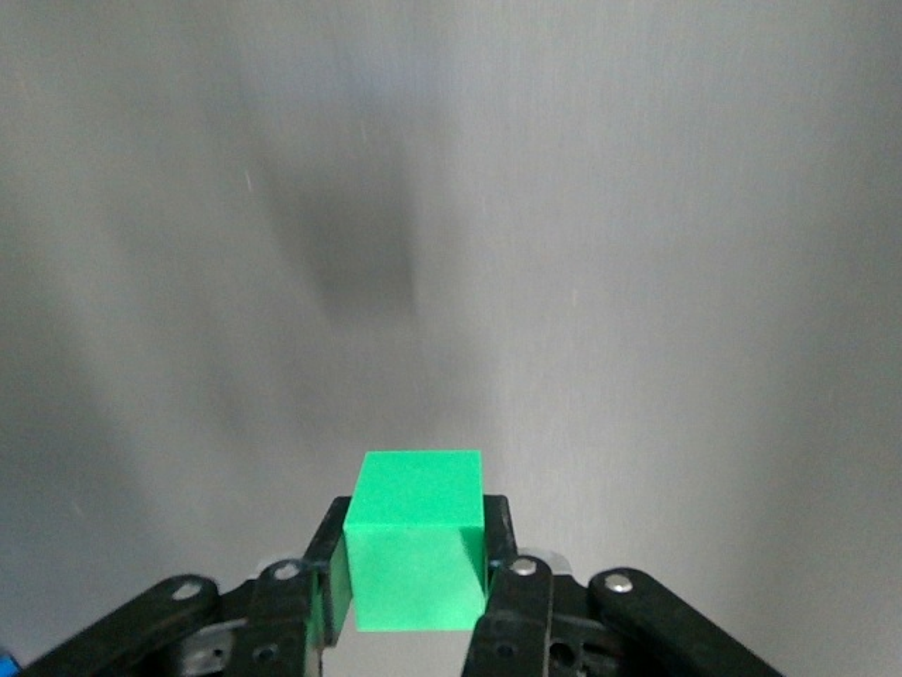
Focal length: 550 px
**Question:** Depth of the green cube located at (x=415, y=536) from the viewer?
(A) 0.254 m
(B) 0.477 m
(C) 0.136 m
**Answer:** (C)

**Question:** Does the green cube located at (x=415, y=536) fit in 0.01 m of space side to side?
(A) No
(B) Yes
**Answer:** (A)

